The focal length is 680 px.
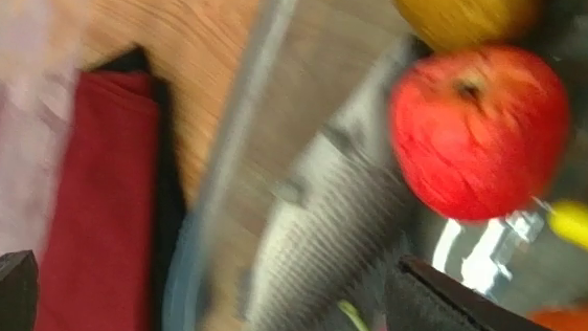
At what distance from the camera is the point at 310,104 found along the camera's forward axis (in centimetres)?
39.2

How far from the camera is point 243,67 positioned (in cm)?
31.6

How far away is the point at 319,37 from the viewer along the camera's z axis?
0.387 m

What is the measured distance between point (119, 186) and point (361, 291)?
0.188m

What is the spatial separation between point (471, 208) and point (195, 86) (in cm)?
22.9

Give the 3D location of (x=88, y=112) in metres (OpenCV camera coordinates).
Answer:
(-0.141, -0.036, 0.451)

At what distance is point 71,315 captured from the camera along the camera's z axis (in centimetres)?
47.7

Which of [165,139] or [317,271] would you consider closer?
[317,271]

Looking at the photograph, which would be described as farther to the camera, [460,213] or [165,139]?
[165,139]

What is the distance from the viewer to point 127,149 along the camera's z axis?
17.31 inches

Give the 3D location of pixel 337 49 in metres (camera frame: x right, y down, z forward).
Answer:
(0.023, -0.063, 0.381)

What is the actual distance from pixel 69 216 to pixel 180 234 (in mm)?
86

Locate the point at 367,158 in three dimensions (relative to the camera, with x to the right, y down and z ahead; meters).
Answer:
(0.033, -0.003, 0.321)

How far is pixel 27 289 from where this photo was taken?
0.140 m

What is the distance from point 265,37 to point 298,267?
0.113m

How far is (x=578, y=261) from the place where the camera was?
308mm

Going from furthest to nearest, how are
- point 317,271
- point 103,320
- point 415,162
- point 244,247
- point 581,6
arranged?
1. point 103,320
2. point 244,247
3. point 317,271
4. point 581,6
5. point 415,162

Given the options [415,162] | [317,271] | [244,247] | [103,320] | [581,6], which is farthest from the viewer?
[103,320]

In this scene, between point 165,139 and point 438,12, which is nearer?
point 438,12

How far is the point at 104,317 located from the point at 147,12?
8.59 inches

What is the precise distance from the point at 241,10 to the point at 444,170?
200mm

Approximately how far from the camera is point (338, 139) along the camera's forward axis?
32.6 centimetres

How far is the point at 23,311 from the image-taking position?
0.443ft
